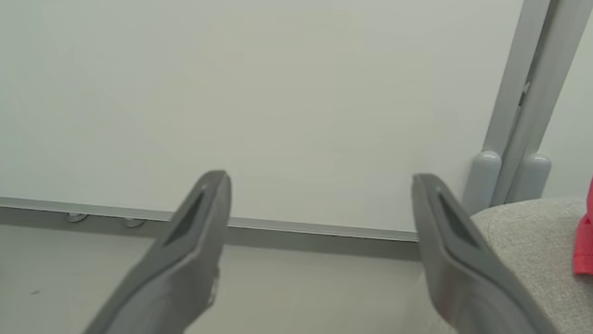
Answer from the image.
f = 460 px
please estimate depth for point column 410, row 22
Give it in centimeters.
57.0 centimeters
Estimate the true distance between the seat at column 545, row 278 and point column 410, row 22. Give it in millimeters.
376 millimeters
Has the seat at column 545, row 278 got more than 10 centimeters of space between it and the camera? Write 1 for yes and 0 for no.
1
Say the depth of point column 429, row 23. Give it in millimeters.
568 millimeters
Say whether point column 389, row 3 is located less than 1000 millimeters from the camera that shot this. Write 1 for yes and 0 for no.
1
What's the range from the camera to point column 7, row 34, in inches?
24.8 inches
